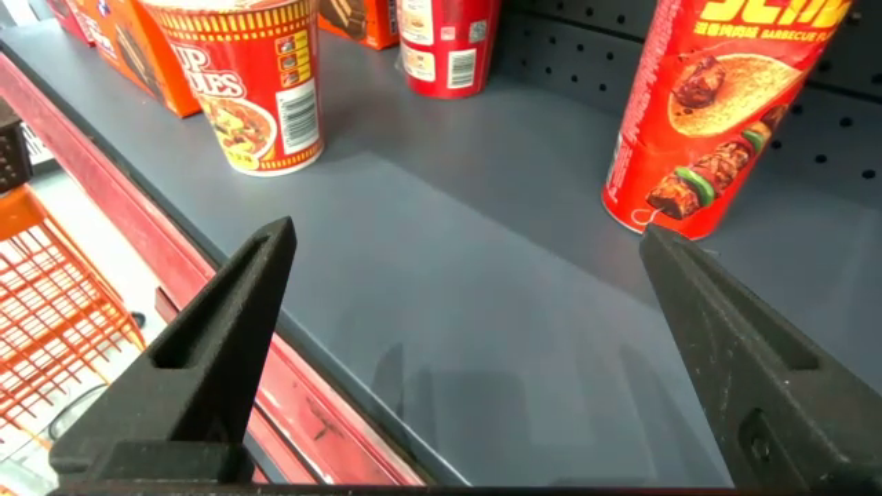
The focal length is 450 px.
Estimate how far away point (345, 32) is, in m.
0.494
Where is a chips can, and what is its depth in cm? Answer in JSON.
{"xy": [733, 50], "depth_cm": 18.3}
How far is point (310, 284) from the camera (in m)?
0.231
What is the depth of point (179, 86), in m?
0.345
